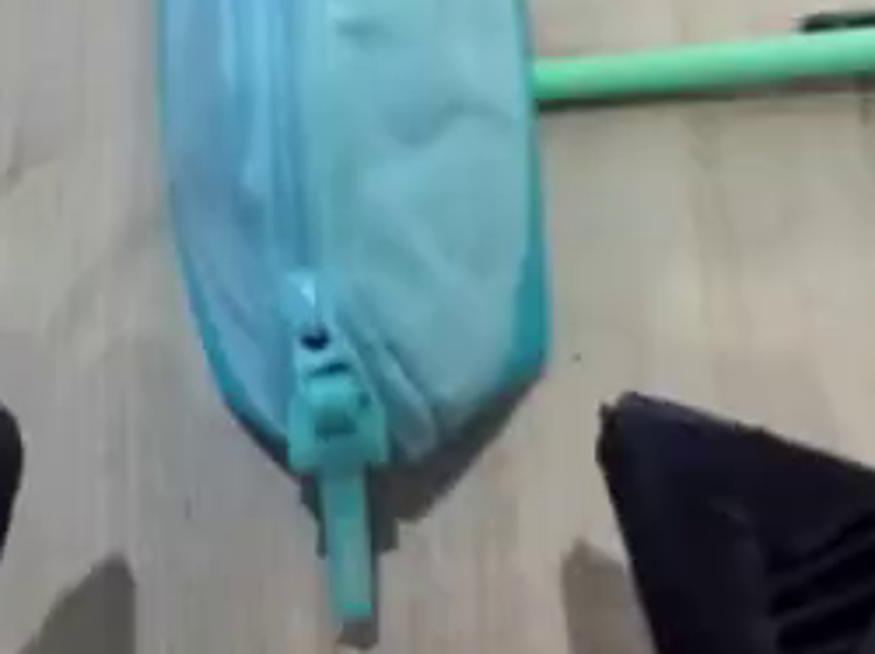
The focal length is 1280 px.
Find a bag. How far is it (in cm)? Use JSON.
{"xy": [344, 12], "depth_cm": 22.9}
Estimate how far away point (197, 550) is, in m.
0.29
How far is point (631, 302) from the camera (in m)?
0.30
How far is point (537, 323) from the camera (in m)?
0.28
